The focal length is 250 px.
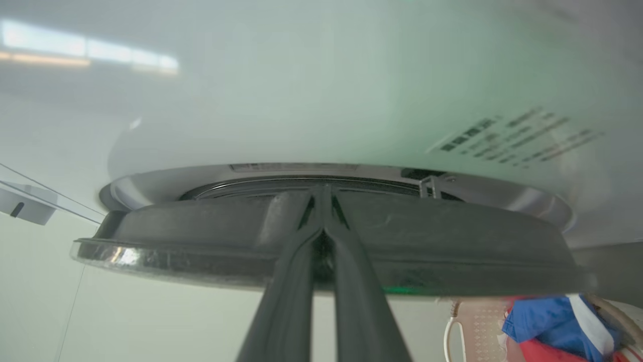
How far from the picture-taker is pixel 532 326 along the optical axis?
14.23 inches

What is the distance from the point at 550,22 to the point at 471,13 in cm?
2.1

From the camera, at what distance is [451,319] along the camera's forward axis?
50.1 centimetres

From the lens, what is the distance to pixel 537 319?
13.99 inches

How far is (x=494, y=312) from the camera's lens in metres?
0.511

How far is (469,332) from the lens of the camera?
49.8cm

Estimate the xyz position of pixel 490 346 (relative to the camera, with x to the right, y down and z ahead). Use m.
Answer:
(0.351, 0.350, 0.491)

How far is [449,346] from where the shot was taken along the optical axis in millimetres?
483

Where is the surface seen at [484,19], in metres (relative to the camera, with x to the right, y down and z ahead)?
(0.038, -0.036, 0.055)

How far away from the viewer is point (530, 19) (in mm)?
56

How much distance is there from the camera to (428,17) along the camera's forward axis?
0.055 metres

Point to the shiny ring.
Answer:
[527,200]
